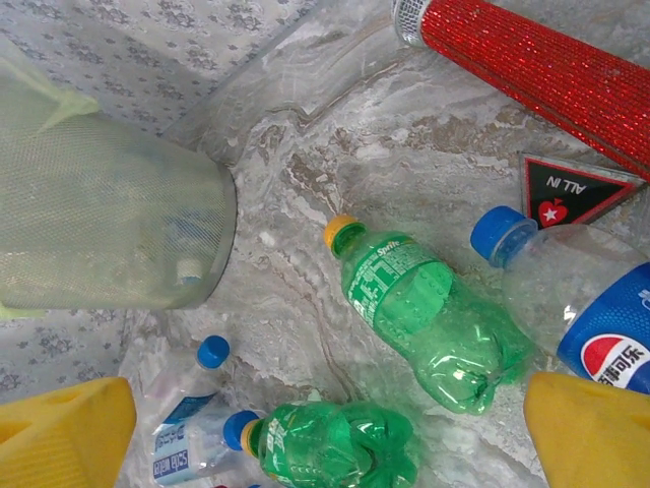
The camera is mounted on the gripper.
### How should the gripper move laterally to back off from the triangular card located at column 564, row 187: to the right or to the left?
Left

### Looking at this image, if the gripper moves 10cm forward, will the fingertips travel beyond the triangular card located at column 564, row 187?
Nope

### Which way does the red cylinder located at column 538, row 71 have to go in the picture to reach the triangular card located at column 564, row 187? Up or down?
Down

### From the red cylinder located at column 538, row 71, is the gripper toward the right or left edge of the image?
Left

